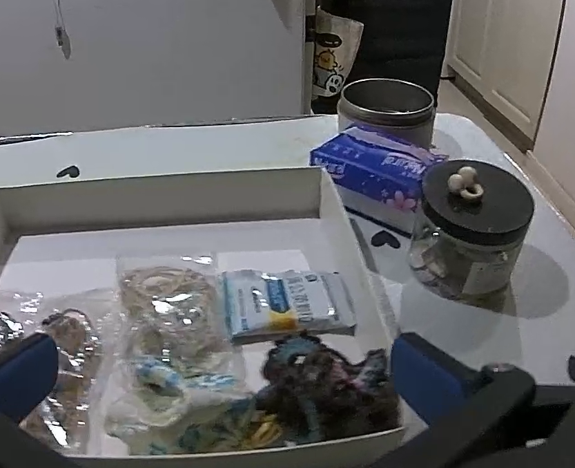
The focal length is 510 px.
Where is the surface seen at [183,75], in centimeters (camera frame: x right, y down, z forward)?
(-25.7, -39.8, 122.6)

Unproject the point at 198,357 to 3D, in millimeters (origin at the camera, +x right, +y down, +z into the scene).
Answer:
(-59, 84, 339)

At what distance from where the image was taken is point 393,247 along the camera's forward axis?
1.550 ft

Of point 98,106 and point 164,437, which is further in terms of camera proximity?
point 98,106

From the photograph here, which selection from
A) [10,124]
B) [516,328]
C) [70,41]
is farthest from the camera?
[10,124]

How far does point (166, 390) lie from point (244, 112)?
3.640 feet

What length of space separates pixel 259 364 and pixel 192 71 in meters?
1.018

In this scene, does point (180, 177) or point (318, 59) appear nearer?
point (180, 177)

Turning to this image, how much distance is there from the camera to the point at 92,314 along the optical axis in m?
0.390

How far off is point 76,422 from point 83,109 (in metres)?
1.091

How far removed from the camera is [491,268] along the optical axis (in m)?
0.394

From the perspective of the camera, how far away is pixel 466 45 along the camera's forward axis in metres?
2.464

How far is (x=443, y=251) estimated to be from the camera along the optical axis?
40.5 cm

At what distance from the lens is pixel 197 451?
0.274 meters

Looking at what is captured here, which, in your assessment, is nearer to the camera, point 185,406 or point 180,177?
point 185,406

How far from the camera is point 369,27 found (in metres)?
1.273

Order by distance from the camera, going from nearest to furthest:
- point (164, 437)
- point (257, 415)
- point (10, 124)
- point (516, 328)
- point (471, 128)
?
1. point (164, 437)
2. point (257, 415)
3. point (516, 328)
4. point (471, 128)
5. point (10, 124)

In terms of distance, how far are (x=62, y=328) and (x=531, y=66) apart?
2.122 meters

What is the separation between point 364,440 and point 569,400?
0.206 meters

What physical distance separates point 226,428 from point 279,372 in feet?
0.151

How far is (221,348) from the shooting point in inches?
14.11

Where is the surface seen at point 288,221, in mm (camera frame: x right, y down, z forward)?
(1, -12, 496)

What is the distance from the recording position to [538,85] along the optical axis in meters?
1.907
